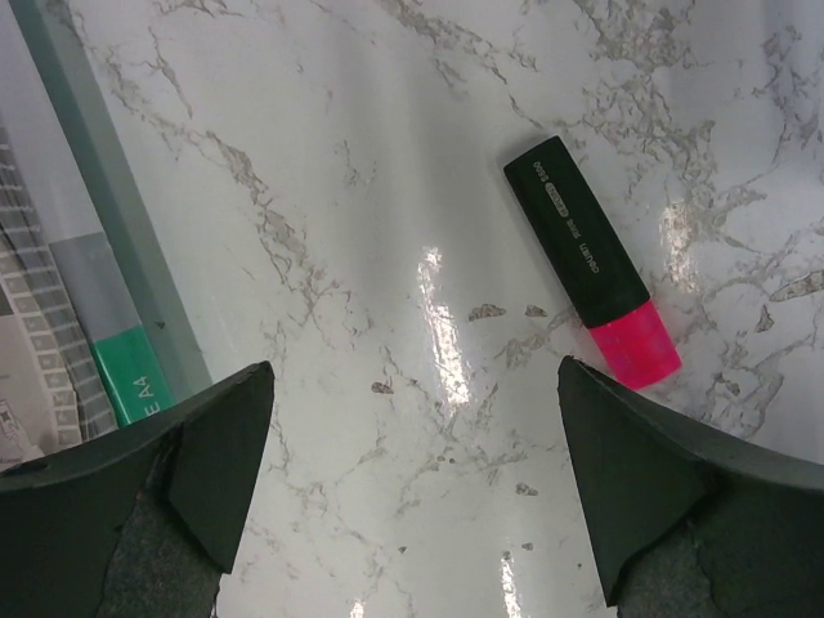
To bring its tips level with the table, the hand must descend 78 millimetres.
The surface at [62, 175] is 32 millimetres above the table.
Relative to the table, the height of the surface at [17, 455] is 61 millimetres.
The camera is 213 millimetres above the table.
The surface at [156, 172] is 0 millimetres above the table.
